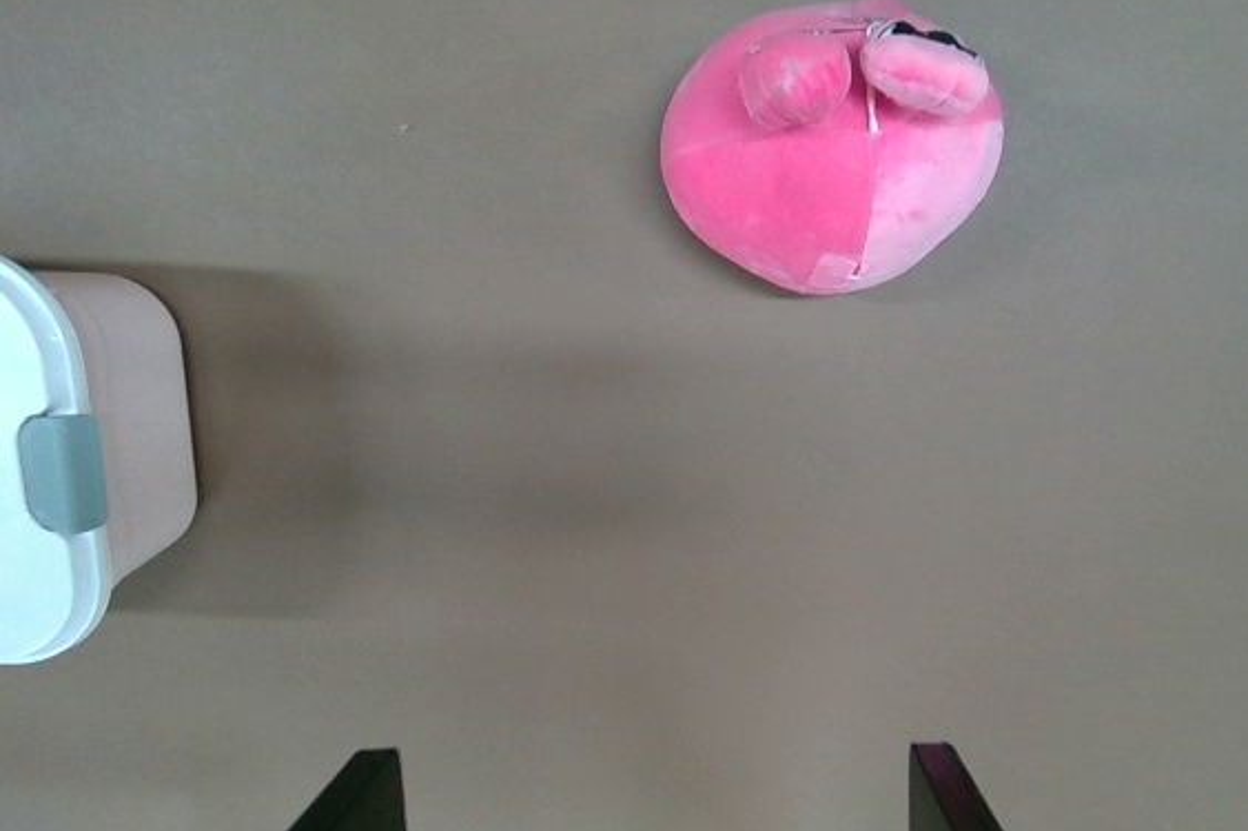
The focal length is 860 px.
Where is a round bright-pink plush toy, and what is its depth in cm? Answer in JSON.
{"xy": [834, 131], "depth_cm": 41.1}
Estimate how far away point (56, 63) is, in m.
0.55
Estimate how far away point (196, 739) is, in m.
0.68
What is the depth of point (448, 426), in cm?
60.5
